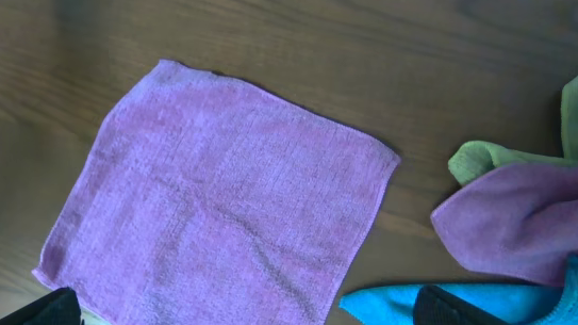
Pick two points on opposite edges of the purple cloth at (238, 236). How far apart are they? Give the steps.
True span ~ 29.9 cm
Endpoints: (86, 163), (338, 285)
Apparent span = sqrt((338 - 86)**2 + (285 - 163)**2) = 280 px
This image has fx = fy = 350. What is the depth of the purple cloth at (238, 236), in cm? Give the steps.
Distance from the camera = focal length * true span / apparent span = 350 * 29.9 / 280 = 37.4 cm
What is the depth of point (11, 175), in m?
0.41
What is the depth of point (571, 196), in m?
0.28
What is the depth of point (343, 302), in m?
0.32
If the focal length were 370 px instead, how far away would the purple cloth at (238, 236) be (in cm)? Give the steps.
Distance from the camera = focal length * true span / apparent span = 370 * 29.9 / 280 = 39.5 cm
